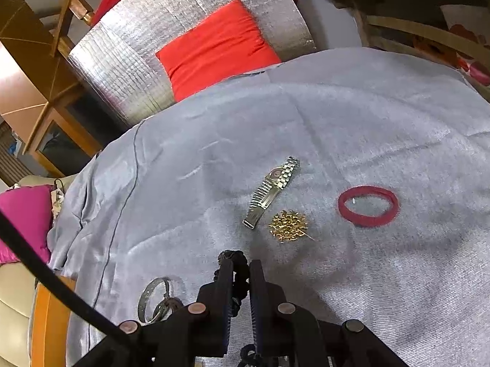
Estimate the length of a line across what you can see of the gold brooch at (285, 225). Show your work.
Actual span ≈ 3.7 cm
Opposite edges: (269, 226), (307, 224)
Span in pixels = √((307 − 269)² + (226 − 224)²) = 38 px
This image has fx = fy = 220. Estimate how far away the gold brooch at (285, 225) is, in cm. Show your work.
Distance = focal length × actual span / span in pixels = 220 × 3.7 / 38 = 21.4 cm
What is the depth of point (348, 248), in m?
0.17
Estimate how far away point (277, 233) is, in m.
0.21
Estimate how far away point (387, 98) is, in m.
0.23
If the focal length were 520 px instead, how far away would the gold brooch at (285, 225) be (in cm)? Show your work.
Distance = focal length × actual span / span in pixels = 520 × 3.7 / 38 = 50.6 cm
